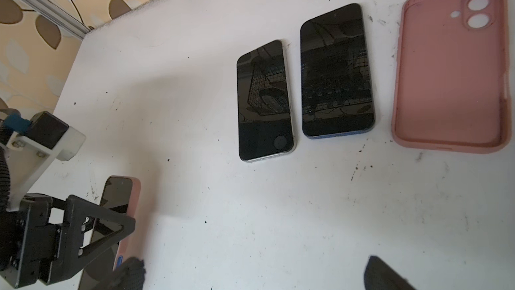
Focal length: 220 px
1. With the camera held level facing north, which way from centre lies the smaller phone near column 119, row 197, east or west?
west
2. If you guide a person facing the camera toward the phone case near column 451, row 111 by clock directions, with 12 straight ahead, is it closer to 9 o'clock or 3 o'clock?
9 o'clock
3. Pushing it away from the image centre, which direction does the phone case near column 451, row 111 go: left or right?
right
